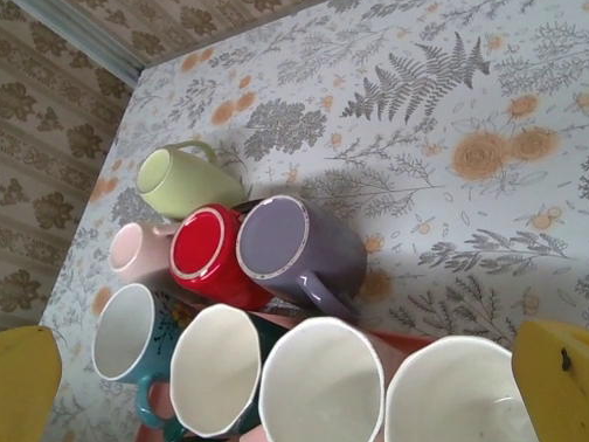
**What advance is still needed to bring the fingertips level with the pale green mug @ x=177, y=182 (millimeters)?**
356 millimeters.

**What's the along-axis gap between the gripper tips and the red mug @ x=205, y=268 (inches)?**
10.2 inches.

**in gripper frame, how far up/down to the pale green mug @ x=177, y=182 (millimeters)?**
140 millimeters down.

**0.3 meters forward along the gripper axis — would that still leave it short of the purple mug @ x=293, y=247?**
No.

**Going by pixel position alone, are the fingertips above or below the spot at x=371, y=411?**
Above.

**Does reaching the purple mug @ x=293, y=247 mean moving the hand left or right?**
Right.

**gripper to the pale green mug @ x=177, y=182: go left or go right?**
Left.

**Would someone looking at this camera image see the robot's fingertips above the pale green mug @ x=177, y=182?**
No.

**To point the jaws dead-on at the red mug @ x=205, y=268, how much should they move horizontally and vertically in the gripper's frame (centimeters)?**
6.5 centimeters left; 17.4 centimeters down.

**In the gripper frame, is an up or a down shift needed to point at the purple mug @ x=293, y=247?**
Down.

